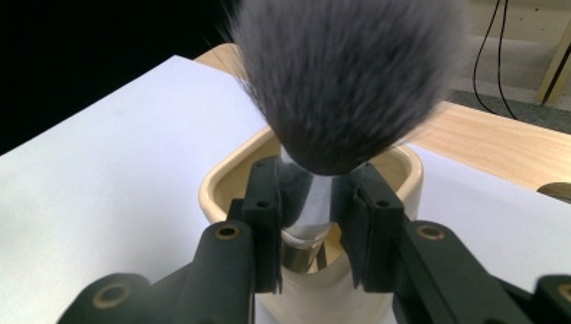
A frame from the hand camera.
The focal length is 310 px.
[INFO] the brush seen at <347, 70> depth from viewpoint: 2.3 in
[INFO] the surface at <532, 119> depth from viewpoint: 47.7 in
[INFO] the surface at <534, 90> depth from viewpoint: 47.8 in
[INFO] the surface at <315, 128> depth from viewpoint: 2.5 in
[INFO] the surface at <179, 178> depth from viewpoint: 12.3 in
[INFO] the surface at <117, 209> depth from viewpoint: 11.7 in
